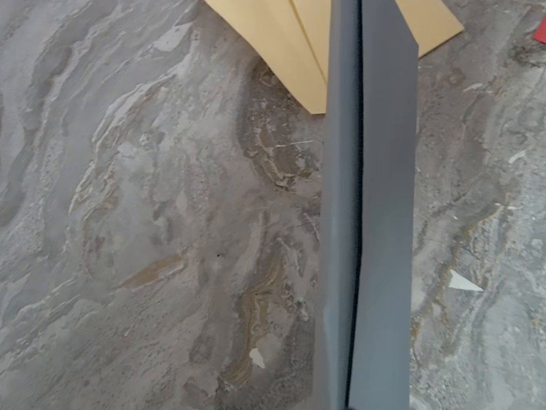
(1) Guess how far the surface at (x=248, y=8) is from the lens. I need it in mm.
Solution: 315
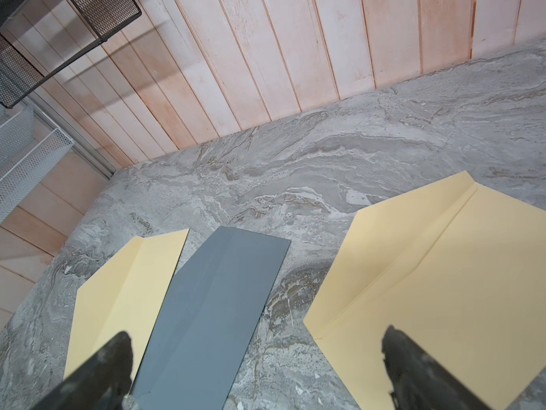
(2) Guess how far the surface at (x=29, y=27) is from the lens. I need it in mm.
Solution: 508
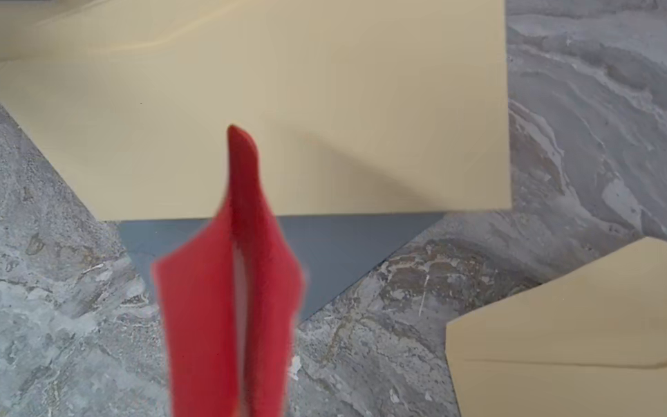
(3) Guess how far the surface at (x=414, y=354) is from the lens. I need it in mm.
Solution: 297
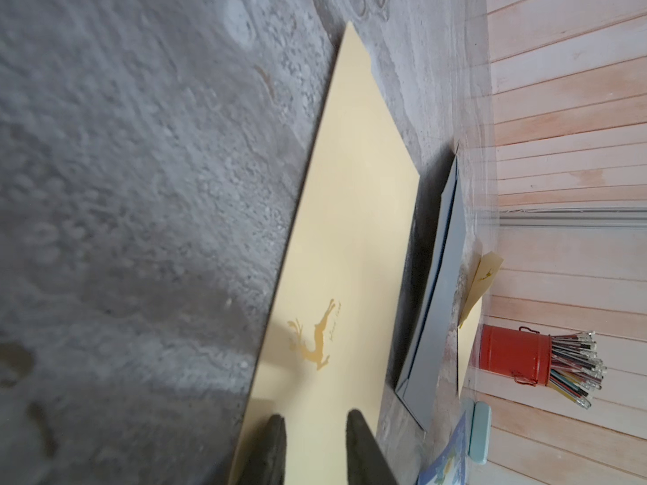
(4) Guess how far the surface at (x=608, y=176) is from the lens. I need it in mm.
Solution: 646
